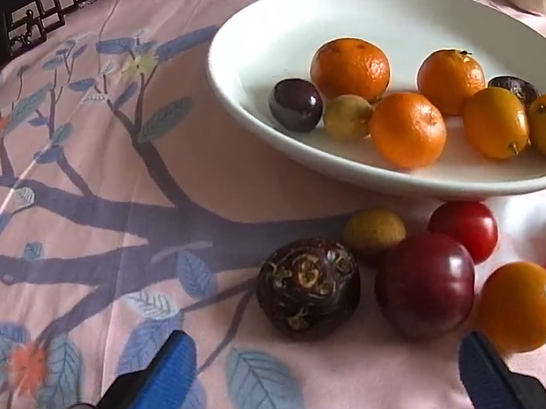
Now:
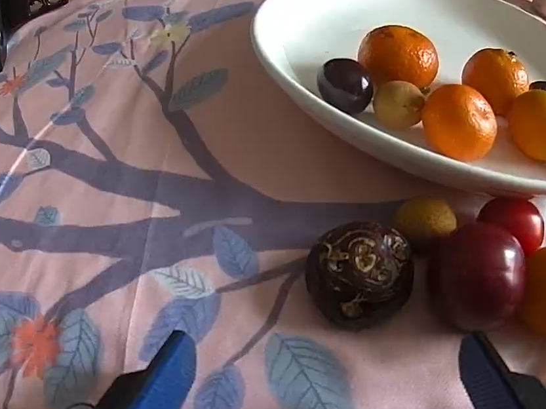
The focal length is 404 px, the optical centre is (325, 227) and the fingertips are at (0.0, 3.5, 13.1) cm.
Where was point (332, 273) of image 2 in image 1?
[277, 290]
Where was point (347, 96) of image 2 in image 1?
[296, 116]
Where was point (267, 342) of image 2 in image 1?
[226, 355]
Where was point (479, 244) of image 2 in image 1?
[423, 254]
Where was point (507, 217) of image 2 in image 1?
[457, 223]
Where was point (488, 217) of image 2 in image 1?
[436, 224]
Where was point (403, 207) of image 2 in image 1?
[351, 221]
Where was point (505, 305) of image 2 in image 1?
[452, 313]
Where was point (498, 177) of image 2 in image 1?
[444, 185]
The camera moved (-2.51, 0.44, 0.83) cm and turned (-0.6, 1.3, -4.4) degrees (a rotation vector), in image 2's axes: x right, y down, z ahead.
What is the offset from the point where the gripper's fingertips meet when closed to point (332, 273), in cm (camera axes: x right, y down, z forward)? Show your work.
Match in image 1: (277, 290)
Lens distortion: small
With the camera's turn undone = (277, 290) rotated by (0.6, -1.3, 4.4) degrees = (263, 282)
Disparity in x = 263 - 332 = -69 px
Pixels from centre = 263 - 325 = -62 px
Depth = (focal length × move right - pixels from centre × move ahead) / disparity = (404 × (-2.51) - (-62) × 0.83) / (-69) = (-1014.04 - (-51.46)) / (-69) = -962.58 / (-69) = 14.0 cm
Right of the camera = (x - centre x) × depth / focal length = (332 - 325) × 14.0 / 404 = 0.2 cm
Down from the camera = (y - centre y) × depth / focal length = (273 - 227) × 14.0 / 404 = 1.6 cm
From the fingertips = (right, down, depth) - fingertips = (0.2, 1.6, 14.0) - (0.0, 3.5, 13.1) = (0.2, -1.9, 0.9) cm
Would closing now pinch that exact spot? maybe
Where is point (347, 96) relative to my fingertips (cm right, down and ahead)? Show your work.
Match in image 1: (296, 116)
Lens distortion: small
With the camera's turn undone = (296, 116) rotated by (0.6, -1.3, 4.4) degrees = (295, 109)
Disparity in x = 295 - 347 = -52 px
Pixels from centre = 295 - 325 = -30 px
Depth = (focal length × move right - pixels from centre × move ahead) / disparity = (404 × (-2.51) - (-30) × 0.83) / (-52) = (-1014.04 - (-24.9)) / (-52) = -989.14 / (-52) = 19.0 cm
Right of the camera ≈ 1.1 cm
Down from the camera ≈ -6.3 cm
From the fingertips = (right, down, depth) - fingertips = (1.1, -6.3, 19.0) - (0.0, 3.5, 13.1) = (1.1, -9.8, 5.9) cm
Would closing now pinch that exact spot? no
